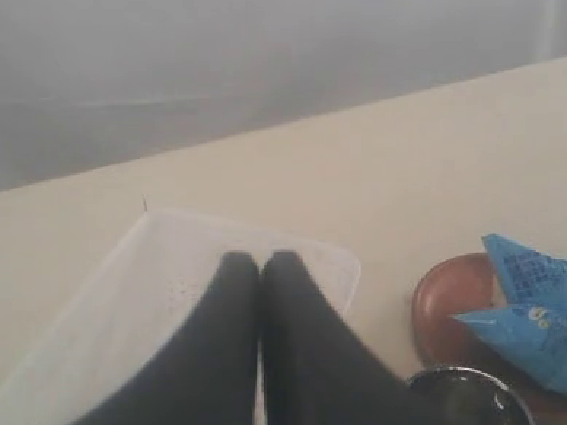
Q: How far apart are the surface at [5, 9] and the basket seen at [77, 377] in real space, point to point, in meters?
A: 0.560 meters
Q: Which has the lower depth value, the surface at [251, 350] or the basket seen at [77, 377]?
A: The surface at [251, 350]
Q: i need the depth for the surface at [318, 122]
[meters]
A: 0.751 meters
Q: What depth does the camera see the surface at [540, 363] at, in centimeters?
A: 45.3 centimeters
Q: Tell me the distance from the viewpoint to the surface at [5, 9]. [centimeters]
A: 82.9 centimeters
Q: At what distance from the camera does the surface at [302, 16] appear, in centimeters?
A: 101.1 centimeters
